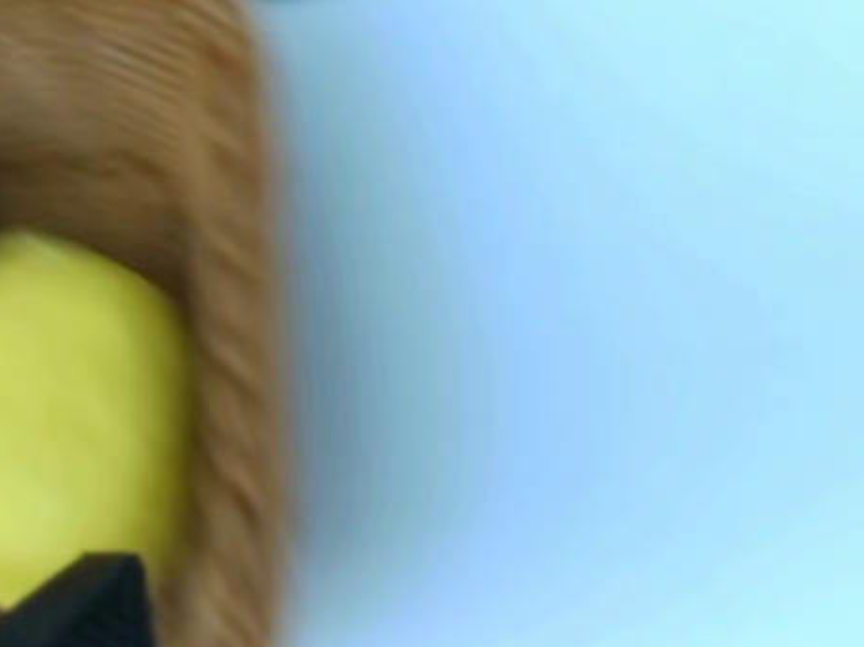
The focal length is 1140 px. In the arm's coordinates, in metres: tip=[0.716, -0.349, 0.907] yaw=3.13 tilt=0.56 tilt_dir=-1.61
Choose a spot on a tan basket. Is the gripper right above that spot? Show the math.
Tan basket: pixel (84, 86)
Where the gripper would land: (514, 543)
Error right in the image ≈ -0.115 m
Error up in the image ≈ 0.124 m
Image right, in the arm's axes = (cos(yaw), sin(yaw)) = (cos(3.13), sin(3.13)) = (-1.000, 0.012)
Image up, in the arm's axes = (-sin(yaw), cos(yaw)) = (-0.012, -1.000)
Move = error right · image right + error up · image up = -0.115 · (-1.000, 0.012) + 0.124 · (-0.012, -1.000) = (0.114, -0.125) m
Goal = tip + move = (0.716, -0.349) + (0.114, -0.125) = (0.830, -0.474) m
Length of the move = √(0.114² + (-0.125)²) = 0.169 m
Lined up (within 0.02 m)? 0.169 ≥ 0.02, so no
